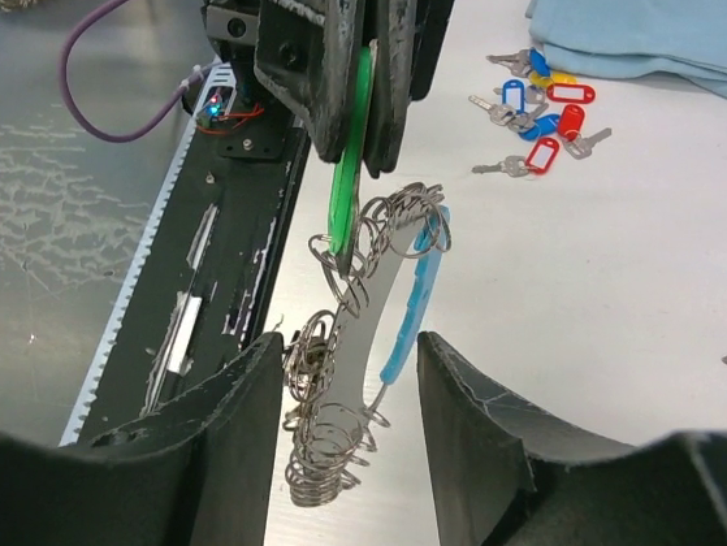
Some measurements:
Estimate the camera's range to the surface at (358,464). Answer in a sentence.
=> The estimated depth of the surface at (358,464) from the camera is 37.3 cm.
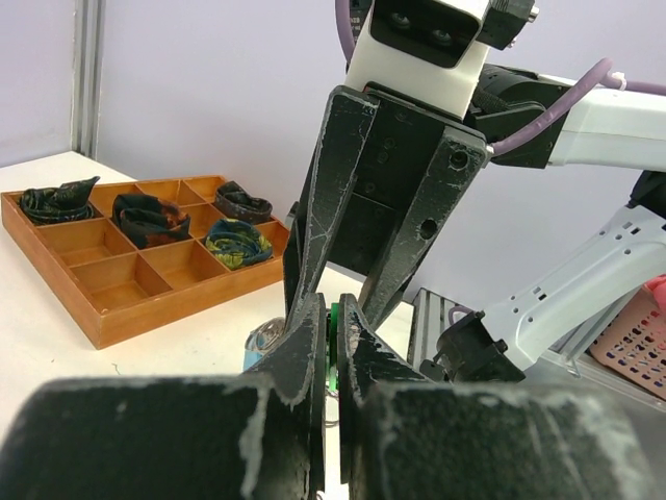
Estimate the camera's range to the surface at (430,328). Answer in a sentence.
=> The estimated depth of the surface at (430,328) from the camera is 68.6 cm.
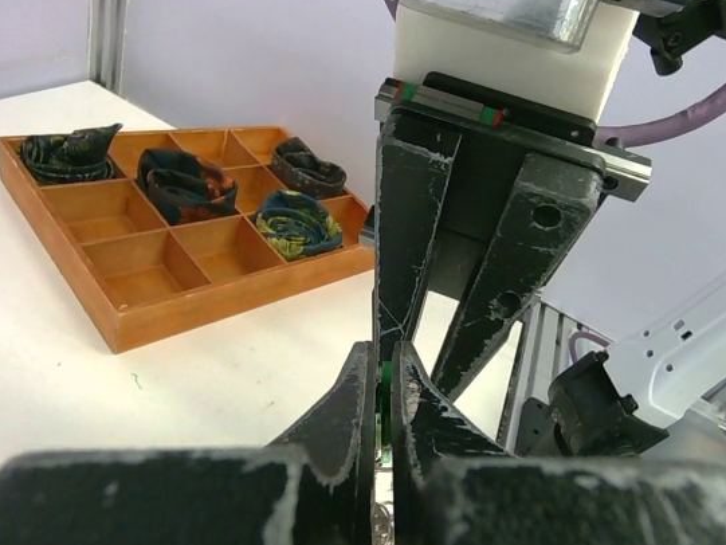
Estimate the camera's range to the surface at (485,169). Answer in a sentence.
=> The estimated depth of the surface at (485,169) from the camera is 15.0 cm.
